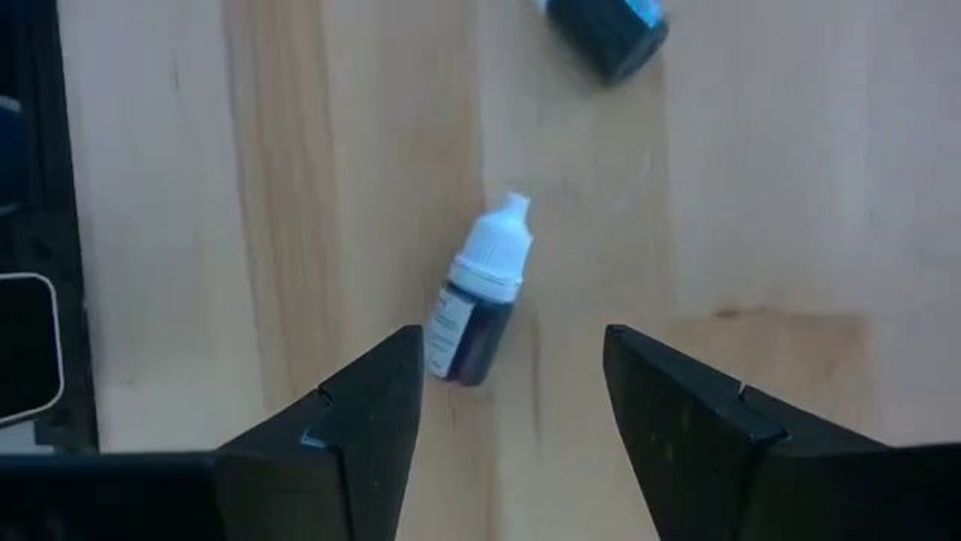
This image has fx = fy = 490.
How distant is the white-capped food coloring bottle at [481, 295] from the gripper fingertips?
0.018 m
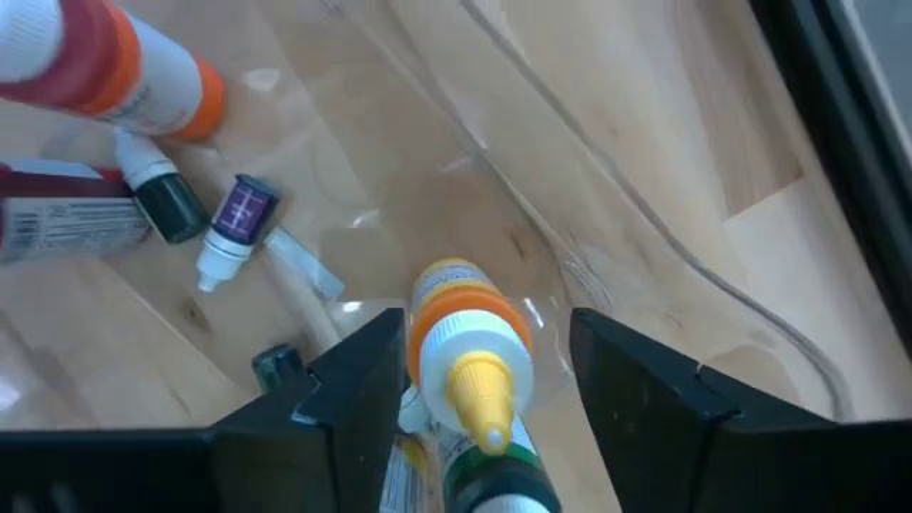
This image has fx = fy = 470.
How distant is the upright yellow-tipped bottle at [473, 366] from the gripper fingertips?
0.010 m
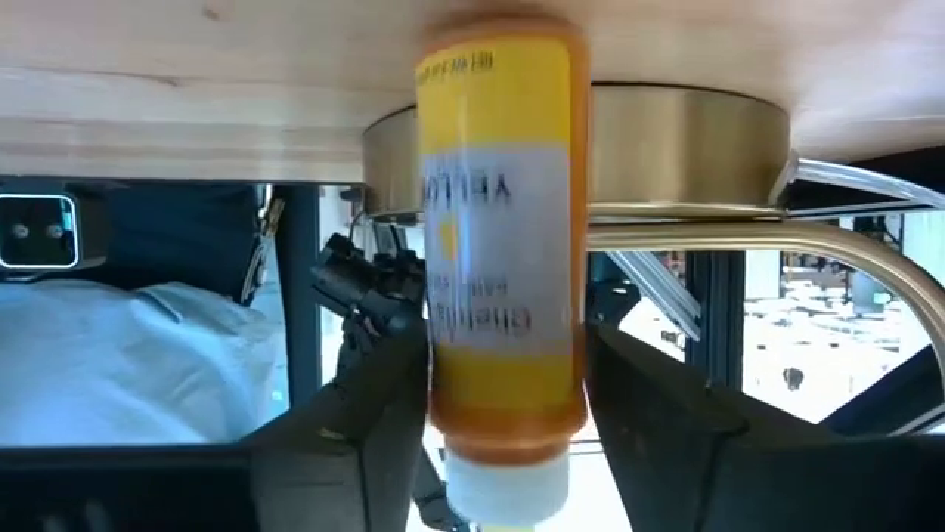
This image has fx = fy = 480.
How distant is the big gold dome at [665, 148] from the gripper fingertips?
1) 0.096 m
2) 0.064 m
2) 0.064 m
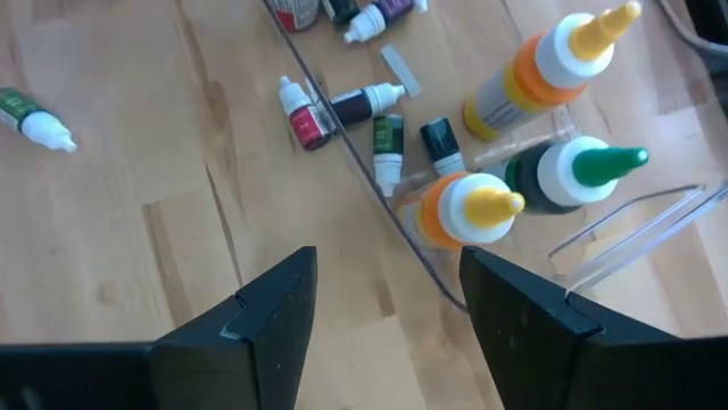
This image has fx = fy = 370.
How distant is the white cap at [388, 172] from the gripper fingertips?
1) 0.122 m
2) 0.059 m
1) 0.122 m
